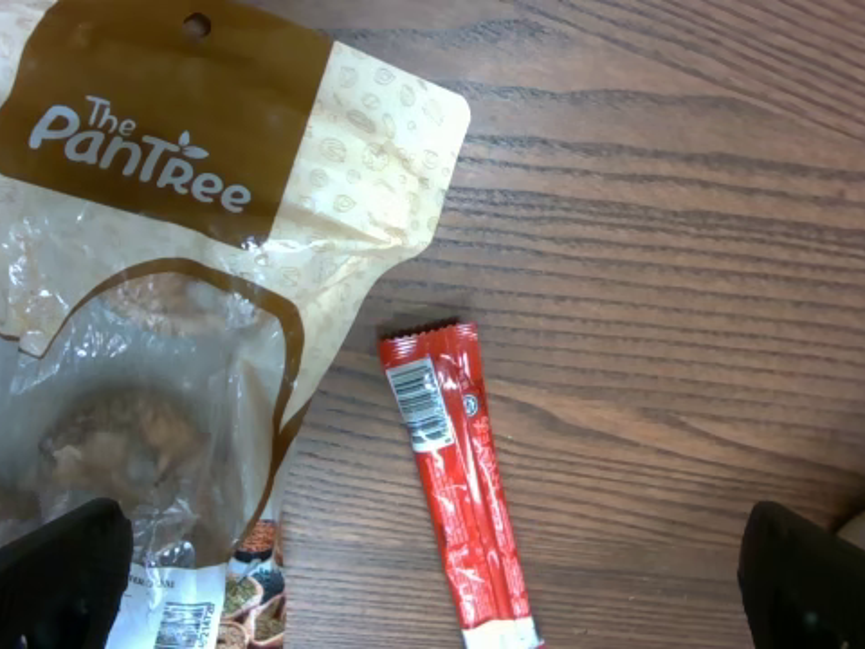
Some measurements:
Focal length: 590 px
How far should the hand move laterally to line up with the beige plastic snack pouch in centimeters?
Left 6.9 cm.

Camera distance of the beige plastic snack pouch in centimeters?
14.8 cm.

